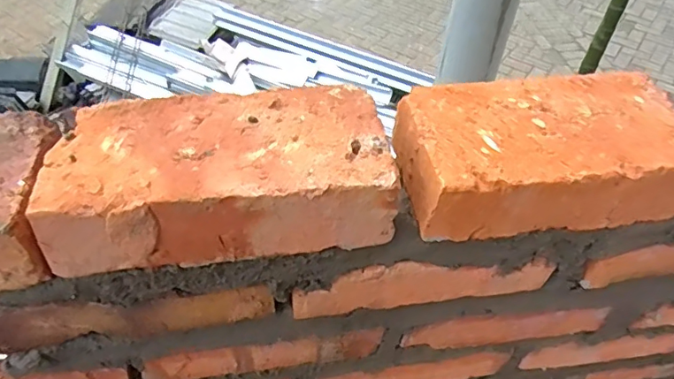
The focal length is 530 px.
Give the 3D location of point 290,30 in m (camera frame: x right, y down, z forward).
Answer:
(-0.238, -0.818, 2.701)

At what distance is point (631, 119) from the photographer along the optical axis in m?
0.284

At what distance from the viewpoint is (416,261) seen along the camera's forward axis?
284mm

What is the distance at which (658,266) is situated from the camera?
1.074 ft

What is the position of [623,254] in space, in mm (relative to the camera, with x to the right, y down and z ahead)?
(169, 39, 310)

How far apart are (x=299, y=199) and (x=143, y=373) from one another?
0.566 ft

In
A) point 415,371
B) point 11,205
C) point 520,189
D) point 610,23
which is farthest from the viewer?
point 610,23

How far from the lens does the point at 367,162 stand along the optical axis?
9.73 inches

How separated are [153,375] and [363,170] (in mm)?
193

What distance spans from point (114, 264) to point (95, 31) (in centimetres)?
270.5

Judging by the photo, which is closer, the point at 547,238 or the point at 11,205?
the point at 11,205

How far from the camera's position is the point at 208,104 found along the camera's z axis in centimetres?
27.1

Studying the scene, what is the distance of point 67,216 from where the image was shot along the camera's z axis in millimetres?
215

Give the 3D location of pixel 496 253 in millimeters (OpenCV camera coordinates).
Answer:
(88, 36, 291)

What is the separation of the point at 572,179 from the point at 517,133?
0.121 ft

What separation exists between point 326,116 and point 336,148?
0.084 ft

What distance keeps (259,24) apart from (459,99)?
8.498ft

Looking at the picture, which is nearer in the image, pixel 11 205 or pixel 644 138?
pixel 11 205

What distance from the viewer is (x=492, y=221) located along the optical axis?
0.266 metres

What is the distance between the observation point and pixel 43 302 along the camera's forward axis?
254 mm

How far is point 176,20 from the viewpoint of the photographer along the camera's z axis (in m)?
2.645

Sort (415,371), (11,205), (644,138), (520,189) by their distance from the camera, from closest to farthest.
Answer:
(11,205) → (520,189) → (644,138) → (415,371)
